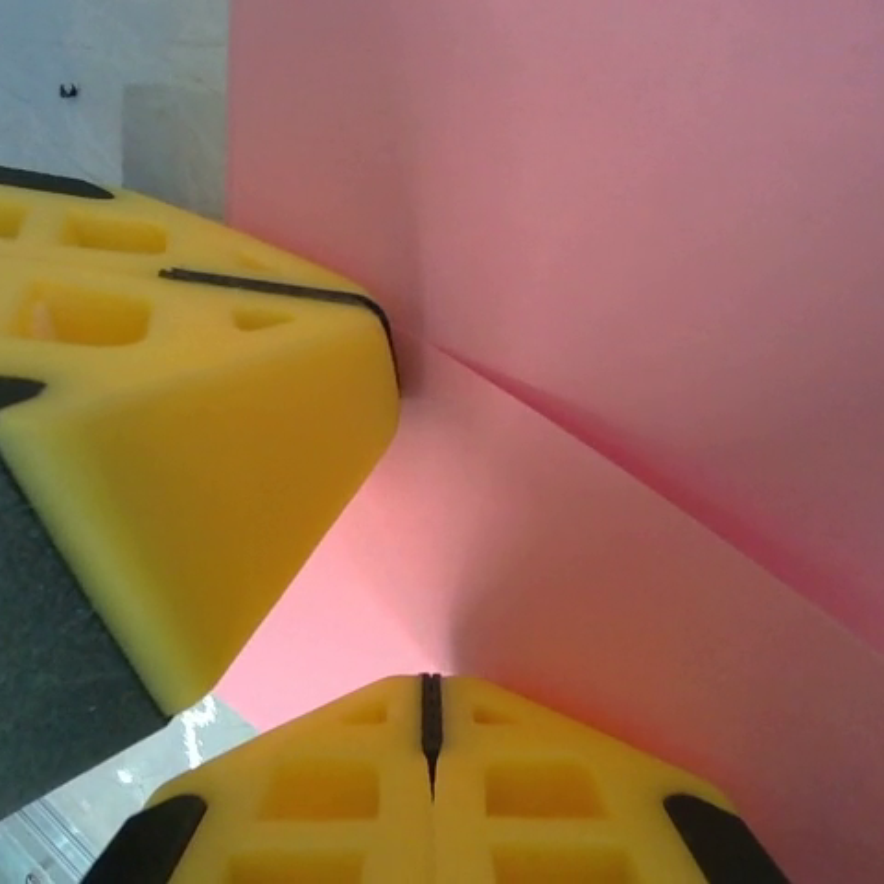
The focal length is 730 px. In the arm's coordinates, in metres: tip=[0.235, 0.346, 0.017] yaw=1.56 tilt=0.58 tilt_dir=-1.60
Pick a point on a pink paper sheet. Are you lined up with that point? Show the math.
Pink paper sheet: pixel (715, 229)
Spot straight below the gripper: (464, 680)
Offset right in the image ≈ 0.024 m
Offset up in the image ≈ 0.061 m
Image right, in the arm's axes = (cos(yaw), sin(yaw)) = (cos(1.56), sin(1.56)) = (0.011, 1.000)
Image up, in the arm's axes = (-sin(yaw), cos(yaw)) = (-1.000, 0.011)
Move = offset right * image right + offset up * image up = 0.024 * (0.011, 1.000) + 0.061 * (-1.000, 0.011) = (-0.061, 0.025) m
Goal = tip + move = (0.235, 0.346) + (-0.061, 0.025) = (0.174, 0.371) m
Distance to move = sqrt((-0.061)^2 + 0.025^2) = 0.066 m
Lined up (within 0.02 m)? 0.066 >= 0.02, so no
